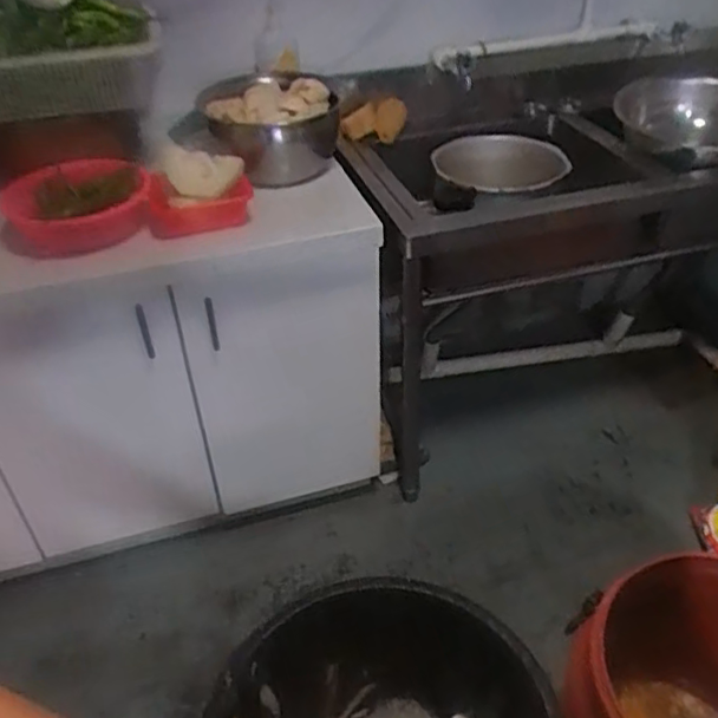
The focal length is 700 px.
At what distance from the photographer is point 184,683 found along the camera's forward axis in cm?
139.6

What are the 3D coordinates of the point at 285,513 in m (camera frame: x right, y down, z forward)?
(-0.185, 0.386, 1.758)

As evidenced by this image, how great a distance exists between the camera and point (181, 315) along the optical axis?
1.29 metres

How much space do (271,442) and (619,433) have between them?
1.01 m

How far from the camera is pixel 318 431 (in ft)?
5.24

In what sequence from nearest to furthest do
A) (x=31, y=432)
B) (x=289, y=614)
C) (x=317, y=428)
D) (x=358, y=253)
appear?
(x=289, y=614) < (x=358, y=253) < (x=31, y=432) < (x=317, y=428)

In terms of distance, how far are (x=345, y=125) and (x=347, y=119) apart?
0.02m

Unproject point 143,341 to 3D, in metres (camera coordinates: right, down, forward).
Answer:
(-0.410, -0.033, 1.334)

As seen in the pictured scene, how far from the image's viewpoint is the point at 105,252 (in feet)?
3.79

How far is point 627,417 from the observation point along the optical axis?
6.542 feet

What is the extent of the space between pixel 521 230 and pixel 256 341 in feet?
1.91

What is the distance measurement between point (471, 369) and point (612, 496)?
0.56 metres

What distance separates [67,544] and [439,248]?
1060 millimetres

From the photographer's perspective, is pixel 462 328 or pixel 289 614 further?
pixel 462 328

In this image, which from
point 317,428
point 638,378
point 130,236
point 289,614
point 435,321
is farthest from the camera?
point 638,378

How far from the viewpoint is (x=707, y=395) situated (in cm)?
195.8

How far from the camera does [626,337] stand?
224.3cm

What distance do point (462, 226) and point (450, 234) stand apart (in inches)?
1.09

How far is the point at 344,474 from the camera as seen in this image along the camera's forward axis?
1701mm

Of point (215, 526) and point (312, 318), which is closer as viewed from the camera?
point (312, 318)

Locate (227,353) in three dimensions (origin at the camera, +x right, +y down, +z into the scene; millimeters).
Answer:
(-262, -11, 1395)

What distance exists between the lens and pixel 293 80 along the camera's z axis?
4.726ft

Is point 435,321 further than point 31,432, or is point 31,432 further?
point 435,321
